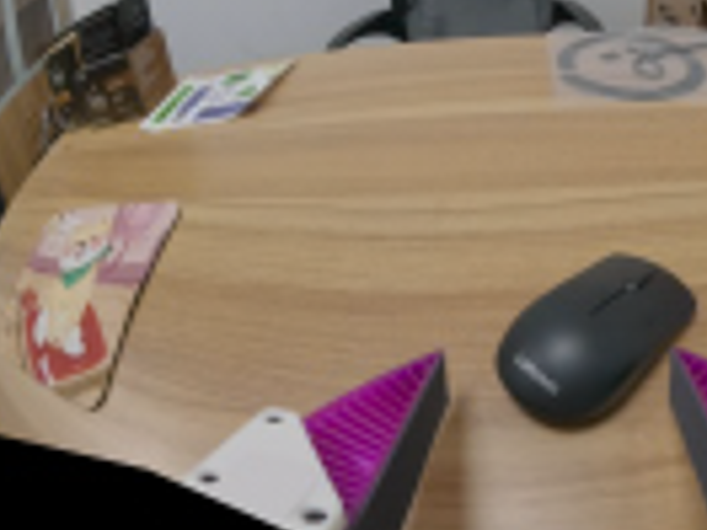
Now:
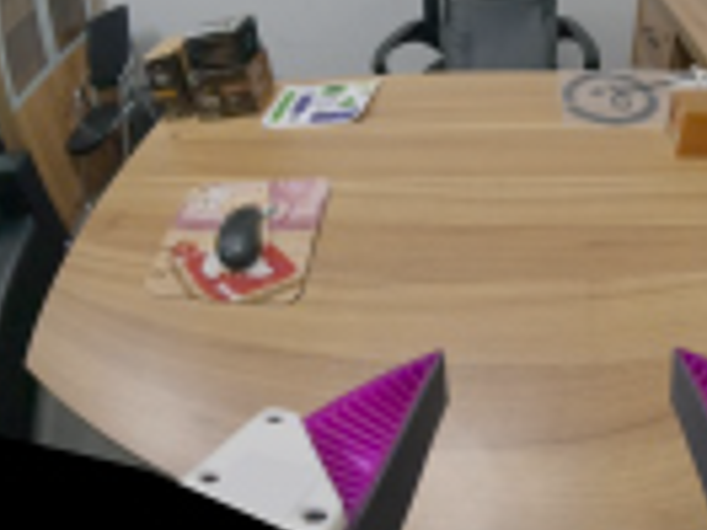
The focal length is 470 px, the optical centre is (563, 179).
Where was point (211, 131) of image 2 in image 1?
[96, 140]
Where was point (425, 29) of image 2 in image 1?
[392, 19]
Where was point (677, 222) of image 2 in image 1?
out of view
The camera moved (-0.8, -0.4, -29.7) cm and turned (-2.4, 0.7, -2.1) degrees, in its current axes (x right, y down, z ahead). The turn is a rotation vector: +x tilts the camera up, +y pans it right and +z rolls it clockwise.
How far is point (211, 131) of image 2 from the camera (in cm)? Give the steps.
Same point in image 1: (96, 140)
Lens distortion: too large to triangulate
Estimated depth ≈ 66.6 cm
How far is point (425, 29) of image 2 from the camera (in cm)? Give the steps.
Same point in image 1: (392, 19)
Lens distortion: too large to triangulate
Estimated depth ≈ 139.8 cm
